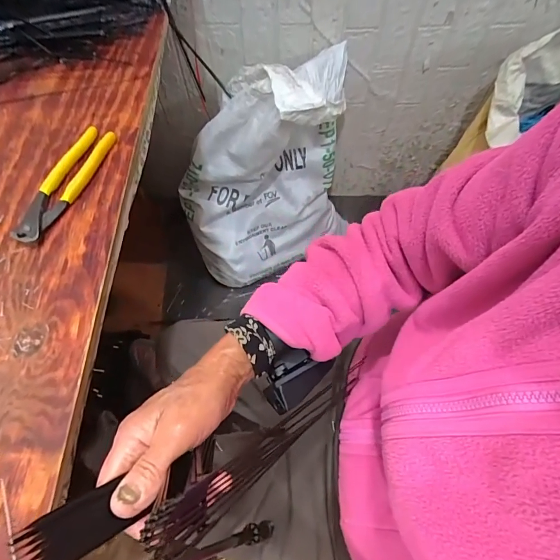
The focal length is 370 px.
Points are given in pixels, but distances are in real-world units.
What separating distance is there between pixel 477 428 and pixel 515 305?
0.070 meters

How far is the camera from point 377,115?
108.0cm

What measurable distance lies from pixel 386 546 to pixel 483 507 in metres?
0.167

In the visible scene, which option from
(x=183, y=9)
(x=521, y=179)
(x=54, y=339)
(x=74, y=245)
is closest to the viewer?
(x=521, y=179)

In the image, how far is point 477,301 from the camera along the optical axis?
26.8cm

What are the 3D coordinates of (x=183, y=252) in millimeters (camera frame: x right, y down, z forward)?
(-329, -94, 1254)

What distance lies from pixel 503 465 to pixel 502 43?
1060 mm

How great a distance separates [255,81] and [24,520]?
28.78 inches

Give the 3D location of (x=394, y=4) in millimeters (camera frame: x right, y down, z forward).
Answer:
(245, -594, 794)

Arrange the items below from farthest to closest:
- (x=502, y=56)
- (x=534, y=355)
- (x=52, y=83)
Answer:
(x=502, y=56) → (x=52, y=83) → (x=534, y=355)

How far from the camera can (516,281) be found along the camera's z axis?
0.241 m

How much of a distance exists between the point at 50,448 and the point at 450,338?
0.330 metres

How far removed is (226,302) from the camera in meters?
1.202

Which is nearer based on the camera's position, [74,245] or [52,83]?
[74,245]

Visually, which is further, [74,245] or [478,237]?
[74,245]

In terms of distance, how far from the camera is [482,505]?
211 millimetres

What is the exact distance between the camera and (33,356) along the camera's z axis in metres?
0.348

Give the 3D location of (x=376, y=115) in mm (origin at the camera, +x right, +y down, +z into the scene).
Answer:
(280, -482, 1081)

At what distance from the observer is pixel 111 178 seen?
439 mm

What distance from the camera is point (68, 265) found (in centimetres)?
38.7

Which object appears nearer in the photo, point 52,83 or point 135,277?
point 52,83

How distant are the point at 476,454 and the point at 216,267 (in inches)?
39.11

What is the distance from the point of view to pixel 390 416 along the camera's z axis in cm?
26.7
